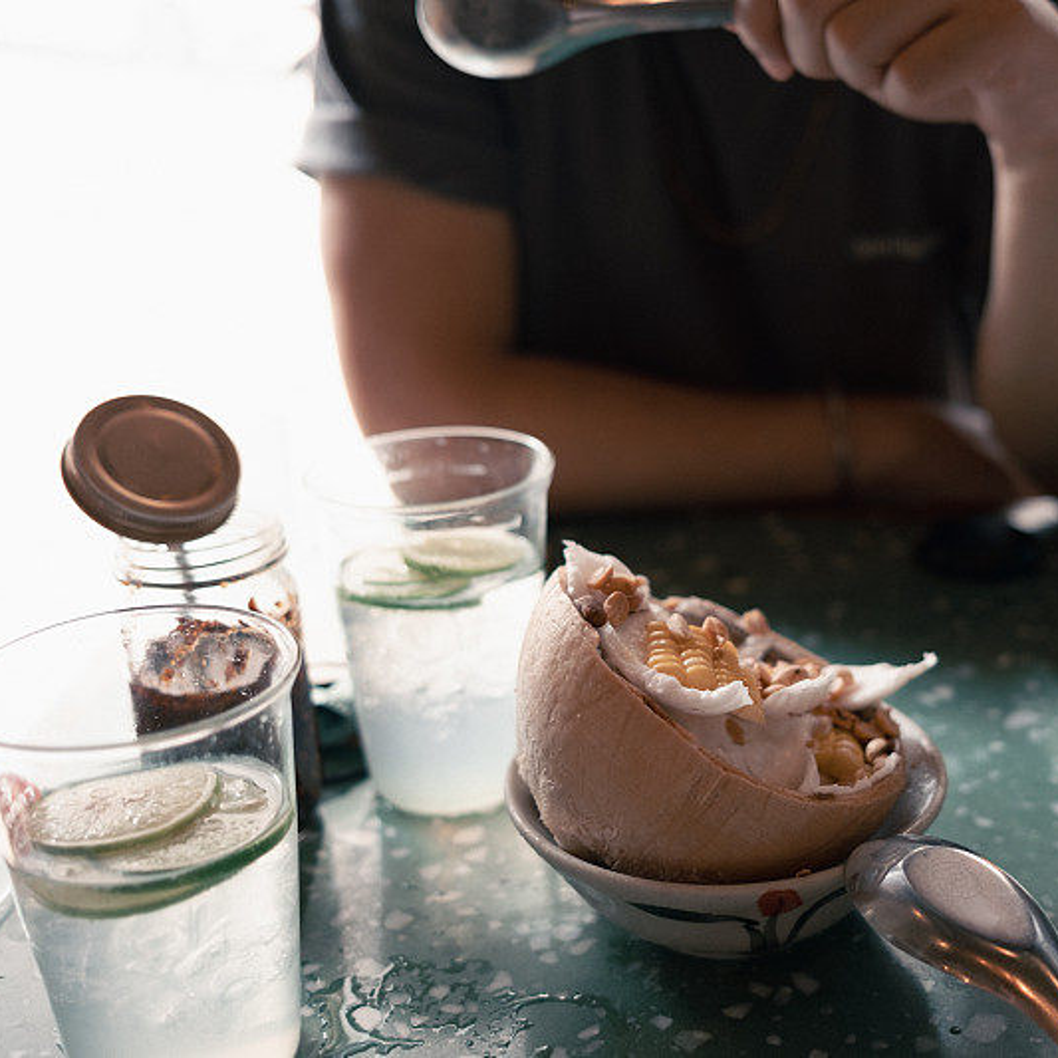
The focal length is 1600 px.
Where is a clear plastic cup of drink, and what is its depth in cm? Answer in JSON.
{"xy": [435, 602], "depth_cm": 51.9}
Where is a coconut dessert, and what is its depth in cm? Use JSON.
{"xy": [695, 733], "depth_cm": 44.5}
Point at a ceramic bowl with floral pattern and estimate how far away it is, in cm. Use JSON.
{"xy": [733, 904], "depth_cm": 43.5}
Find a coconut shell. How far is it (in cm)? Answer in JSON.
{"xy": [660, 775], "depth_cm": 42.9}
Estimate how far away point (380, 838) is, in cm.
53.3
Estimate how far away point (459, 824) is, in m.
0.542
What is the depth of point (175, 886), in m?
0.396
